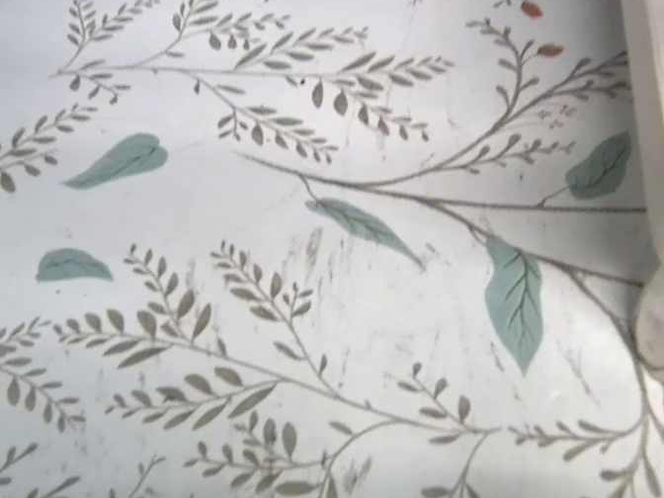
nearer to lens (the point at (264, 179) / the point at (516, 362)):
The point at (516, 362)
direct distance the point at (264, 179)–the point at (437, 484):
103 mm
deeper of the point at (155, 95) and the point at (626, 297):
The point at (155, 95)
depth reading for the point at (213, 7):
266 mm
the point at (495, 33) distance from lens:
238 mm
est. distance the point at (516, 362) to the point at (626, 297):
35 mm
